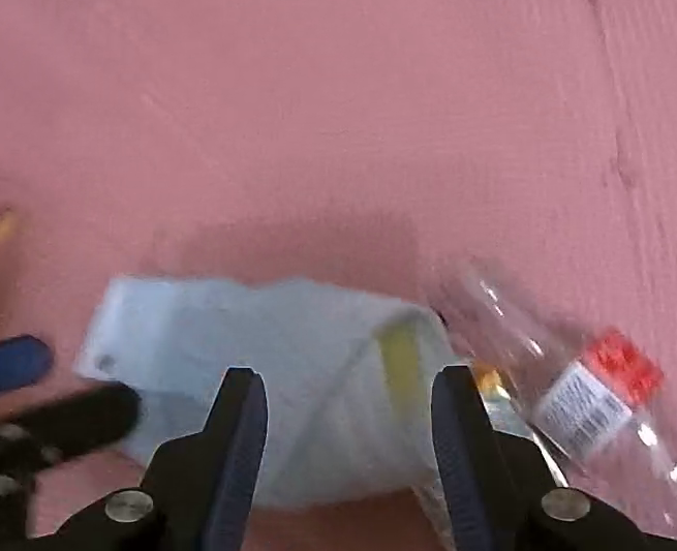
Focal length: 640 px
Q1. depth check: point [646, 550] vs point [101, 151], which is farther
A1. point [101, 151]

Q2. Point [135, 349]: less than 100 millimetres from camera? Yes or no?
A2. no

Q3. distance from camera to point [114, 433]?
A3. 179 millimetres

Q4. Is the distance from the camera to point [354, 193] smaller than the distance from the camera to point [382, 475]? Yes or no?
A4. no

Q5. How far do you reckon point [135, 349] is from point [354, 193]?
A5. 87 millimetres

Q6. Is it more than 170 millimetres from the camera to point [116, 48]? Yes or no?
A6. yes

